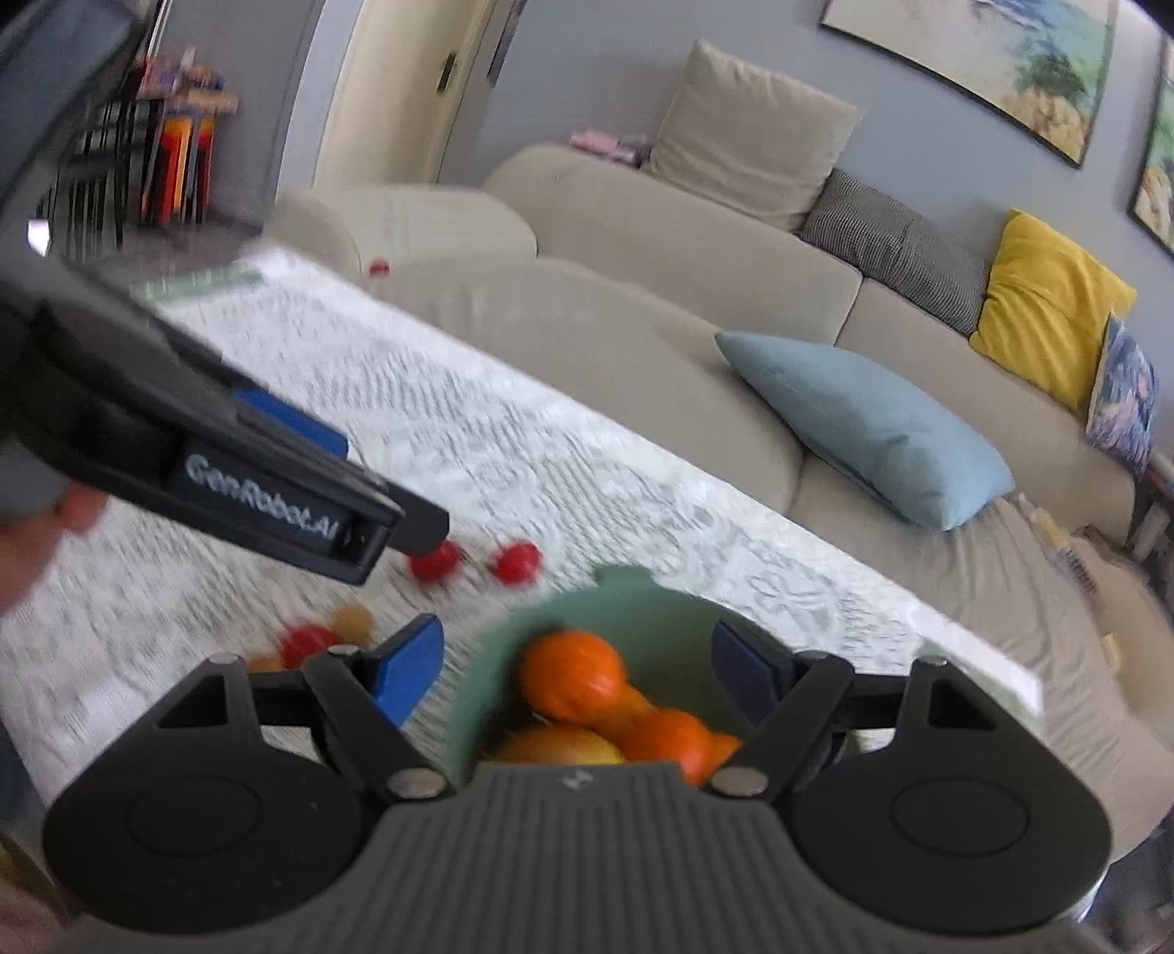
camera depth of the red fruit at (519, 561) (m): 0.35
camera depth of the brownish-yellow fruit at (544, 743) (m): 0.21
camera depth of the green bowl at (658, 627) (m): 0.28
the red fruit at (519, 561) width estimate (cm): 3
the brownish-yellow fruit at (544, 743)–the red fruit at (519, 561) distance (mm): 151
